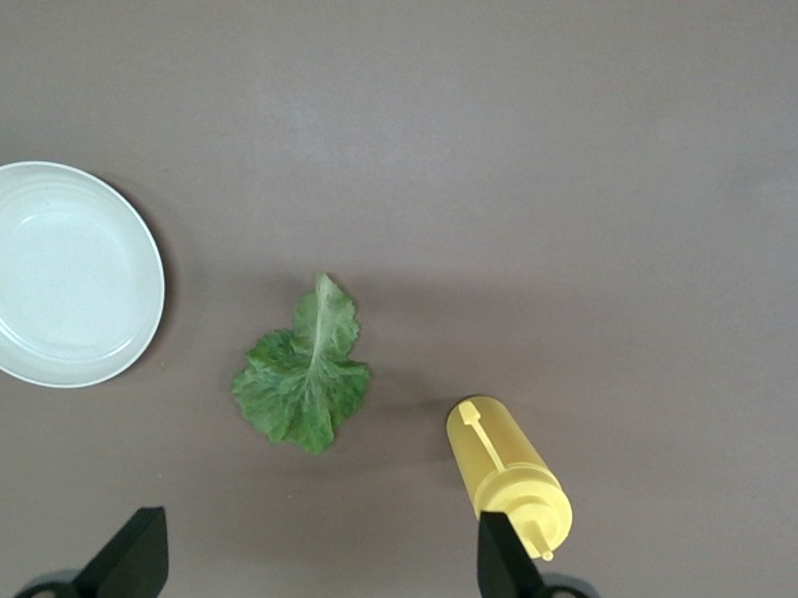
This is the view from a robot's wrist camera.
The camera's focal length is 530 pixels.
Left or right: which way must the jaws travel to line up with the ruffled green lettuce leaf near [305, 374]? Tell me briefly.

Should be left.

Teleop check — nudging the hand 0.5 m forward, would it still be short of the ruffled green lettuce leaf near [305, 374]? Write 1 for yes and 0 for no.

0

